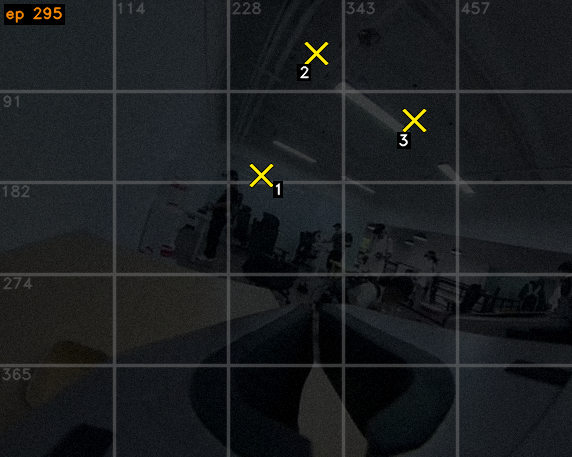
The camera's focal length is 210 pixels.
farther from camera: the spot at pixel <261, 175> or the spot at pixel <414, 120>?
the spot at pixel <261, 175>
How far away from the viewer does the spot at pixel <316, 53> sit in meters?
2.36 meters
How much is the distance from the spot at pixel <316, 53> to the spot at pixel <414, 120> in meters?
1.93 meters
